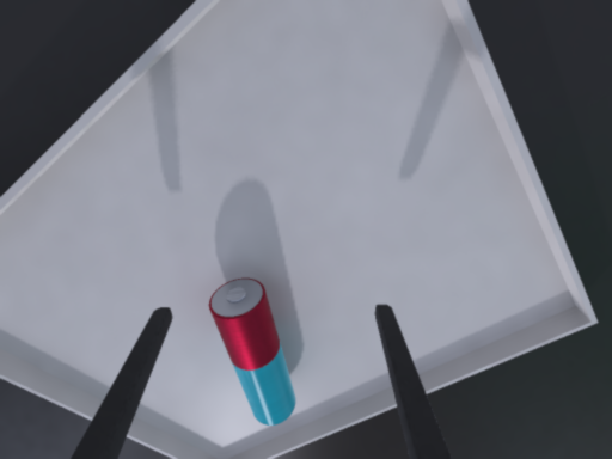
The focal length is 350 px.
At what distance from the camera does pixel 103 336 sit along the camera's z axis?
15.3 centimetres

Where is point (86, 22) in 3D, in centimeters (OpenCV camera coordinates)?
(-5.7, -5.4, 9.2)

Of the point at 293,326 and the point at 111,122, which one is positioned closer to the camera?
the point at 111,122

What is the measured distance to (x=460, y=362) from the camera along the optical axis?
0.550 feet

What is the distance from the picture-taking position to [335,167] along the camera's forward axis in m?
0.11

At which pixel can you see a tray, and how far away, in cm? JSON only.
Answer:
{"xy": [292, 200], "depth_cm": 12.0}

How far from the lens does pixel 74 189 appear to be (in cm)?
11.4

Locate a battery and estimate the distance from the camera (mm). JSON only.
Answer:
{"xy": [254, 348], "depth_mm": 130}

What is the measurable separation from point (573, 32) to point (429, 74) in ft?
0.13

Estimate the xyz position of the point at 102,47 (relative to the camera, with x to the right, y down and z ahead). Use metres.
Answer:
(-0.055, -0.049, 0.095)

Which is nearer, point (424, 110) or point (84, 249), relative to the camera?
point (424, 110)

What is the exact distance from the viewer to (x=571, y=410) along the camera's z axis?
0.21 metres

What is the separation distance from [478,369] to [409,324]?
40 millimetres

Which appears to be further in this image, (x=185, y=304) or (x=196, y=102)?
(x=185, y=304)

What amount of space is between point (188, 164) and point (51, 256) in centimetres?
6.5

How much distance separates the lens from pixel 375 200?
121 mm

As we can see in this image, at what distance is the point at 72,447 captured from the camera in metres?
0.21

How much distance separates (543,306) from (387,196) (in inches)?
3.67

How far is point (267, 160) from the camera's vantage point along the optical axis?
112 millimetres
